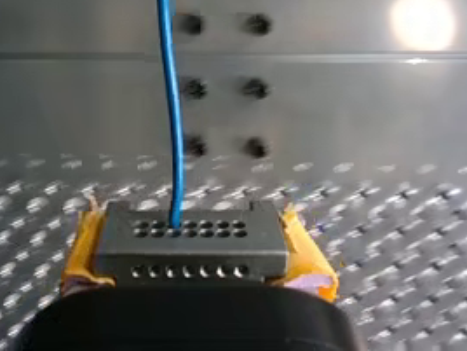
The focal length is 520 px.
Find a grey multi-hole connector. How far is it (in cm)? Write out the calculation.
Position in the image: (227, 247)
Opposite edges: (98, 244), (284, 241)
Size in the image = √((284 − 98)² + (244 − 241)²) = 186 px
Physical size ≈ 4.1 cm
Distance from the camera = focal length × physical size / size in the image = 520 × 4.1 / 186 = 11.5 cm
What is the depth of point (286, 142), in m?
0.262
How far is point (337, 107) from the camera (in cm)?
25.5
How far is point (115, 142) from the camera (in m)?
0.268
